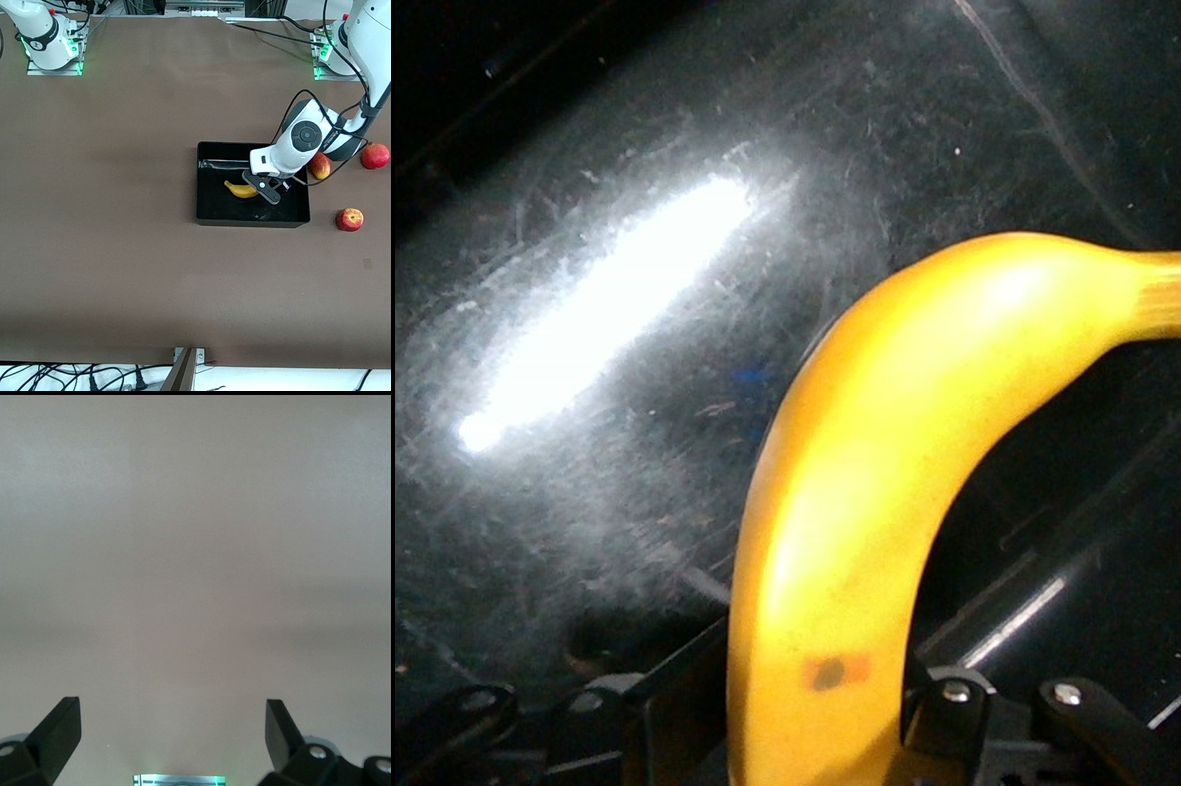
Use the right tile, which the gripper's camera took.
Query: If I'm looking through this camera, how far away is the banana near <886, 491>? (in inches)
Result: 4.0
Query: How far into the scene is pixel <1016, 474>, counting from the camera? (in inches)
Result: 6.0
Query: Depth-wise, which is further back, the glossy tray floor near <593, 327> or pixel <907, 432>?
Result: glossy tray floor near <593, 327>
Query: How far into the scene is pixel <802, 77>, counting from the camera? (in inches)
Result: 5.7
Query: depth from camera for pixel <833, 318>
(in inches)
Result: 5.8
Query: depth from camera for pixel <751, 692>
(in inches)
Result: 4.0
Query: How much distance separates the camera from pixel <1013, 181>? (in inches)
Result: 5.8
